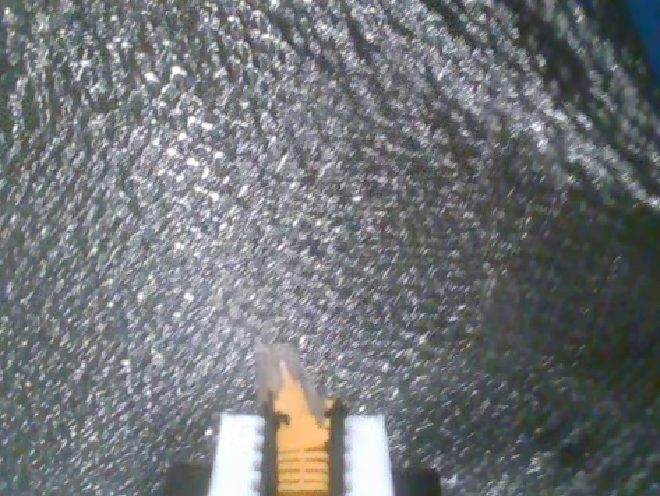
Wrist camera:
The distance from the camera to the surface at x=550, y=484 is fourteen inches.
distance from the surface at x=67, y=241 to the surface at x=374, y=53 is roughly six inches
The straight-line distance between the surface at x=405, y=148 and the surface at x=16, y=305 is seven inches.
